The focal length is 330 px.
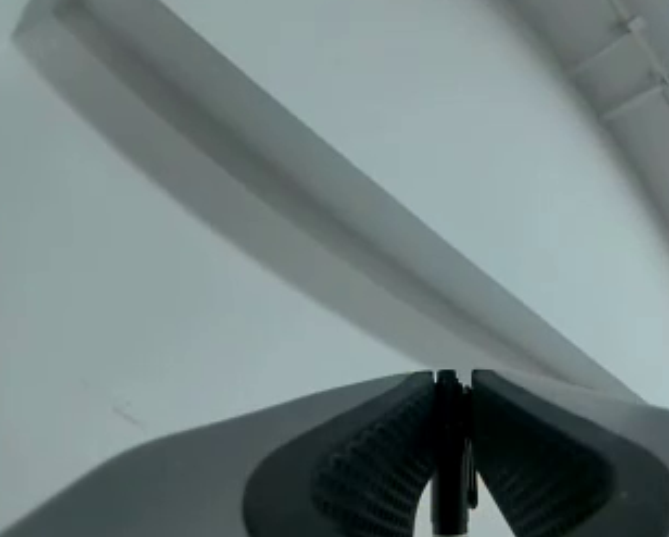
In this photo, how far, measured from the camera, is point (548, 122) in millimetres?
938

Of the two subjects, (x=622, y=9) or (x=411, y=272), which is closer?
(x=411, y=272)

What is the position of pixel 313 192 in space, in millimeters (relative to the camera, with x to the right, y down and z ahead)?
(-40, -135, 597)

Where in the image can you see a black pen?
(448,527)

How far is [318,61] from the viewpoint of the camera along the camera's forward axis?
50.8 cm

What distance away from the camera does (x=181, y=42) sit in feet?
1.482

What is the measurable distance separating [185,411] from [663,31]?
2.544 meters

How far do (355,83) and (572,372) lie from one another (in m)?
0.927

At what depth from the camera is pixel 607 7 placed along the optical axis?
94.5 centimetres

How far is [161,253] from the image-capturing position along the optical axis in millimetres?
500

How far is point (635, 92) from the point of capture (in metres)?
1.165

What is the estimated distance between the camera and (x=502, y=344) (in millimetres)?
738

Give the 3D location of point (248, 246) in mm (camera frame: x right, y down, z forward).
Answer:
(-139, -33, 556)

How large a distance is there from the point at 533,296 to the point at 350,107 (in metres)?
0.524

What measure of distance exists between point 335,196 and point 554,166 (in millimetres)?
770

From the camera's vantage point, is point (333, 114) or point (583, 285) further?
point (583, 285)

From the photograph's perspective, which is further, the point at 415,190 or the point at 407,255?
the point at 407,255

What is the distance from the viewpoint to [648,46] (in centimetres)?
92.9
